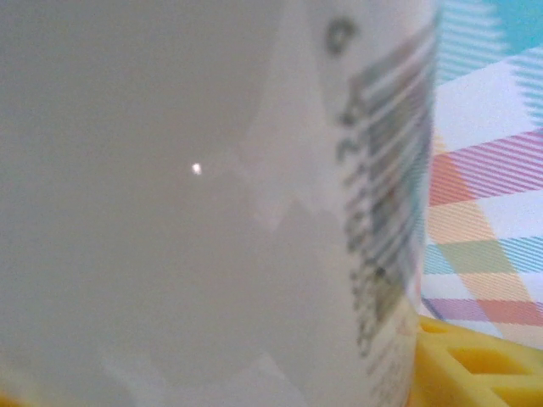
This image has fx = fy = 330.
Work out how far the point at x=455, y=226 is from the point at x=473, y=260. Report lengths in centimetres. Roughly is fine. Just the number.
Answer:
9
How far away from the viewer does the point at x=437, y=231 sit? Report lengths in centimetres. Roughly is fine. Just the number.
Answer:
51
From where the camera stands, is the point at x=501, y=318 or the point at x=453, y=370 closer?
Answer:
point at x=453, y=370
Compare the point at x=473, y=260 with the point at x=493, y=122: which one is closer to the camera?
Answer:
point at x=493, y=122
